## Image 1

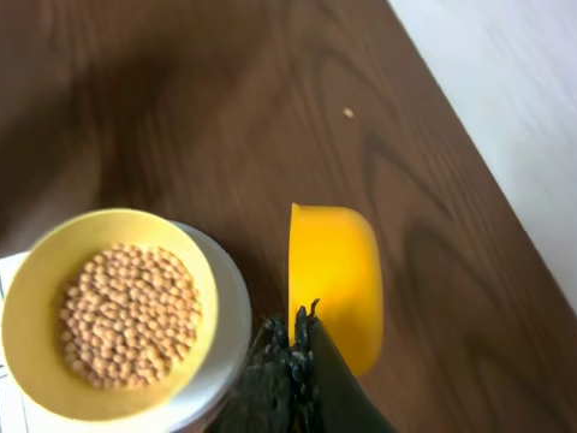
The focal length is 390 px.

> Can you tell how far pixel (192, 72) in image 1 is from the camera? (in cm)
approx. 37.1 cm
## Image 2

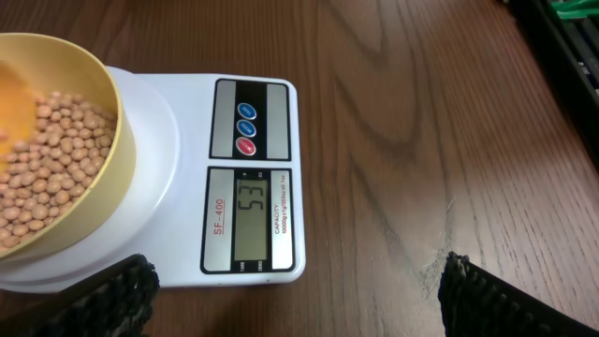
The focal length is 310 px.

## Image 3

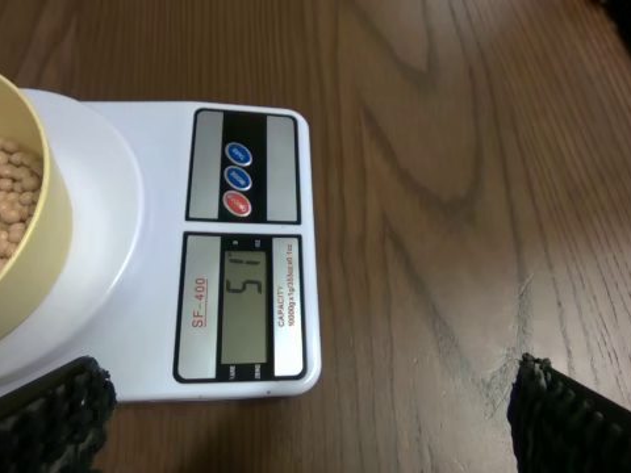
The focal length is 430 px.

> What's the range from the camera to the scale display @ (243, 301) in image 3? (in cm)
approx. 19.3 cm
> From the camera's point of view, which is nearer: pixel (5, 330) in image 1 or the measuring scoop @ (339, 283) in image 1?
the measuring scoop @ (339, 283) in image 1
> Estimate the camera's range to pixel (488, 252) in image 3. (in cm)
approx. 23.1 cm
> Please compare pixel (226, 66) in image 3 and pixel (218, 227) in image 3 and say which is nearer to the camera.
pixel (218, 227) in image 3
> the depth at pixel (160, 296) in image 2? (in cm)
approx. 18.7 cm
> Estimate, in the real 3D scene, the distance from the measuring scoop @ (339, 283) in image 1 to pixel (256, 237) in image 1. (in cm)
approx. 21.4 cm
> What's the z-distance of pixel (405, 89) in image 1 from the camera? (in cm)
approx. 40.5 cm
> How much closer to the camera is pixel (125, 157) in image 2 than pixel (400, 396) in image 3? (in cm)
4.7 cm
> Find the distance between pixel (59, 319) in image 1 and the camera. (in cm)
approx. 24.7 cm
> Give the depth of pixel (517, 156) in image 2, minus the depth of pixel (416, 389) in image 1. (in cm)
-7.1 cm
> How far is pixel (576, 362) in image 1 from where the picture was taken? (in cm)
approx. 34.5 cm
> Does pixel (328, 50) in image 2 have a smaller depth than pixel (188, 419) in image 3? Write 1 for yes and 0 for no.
0
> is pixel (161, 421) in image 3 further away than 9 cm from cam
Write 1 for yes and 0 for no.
1
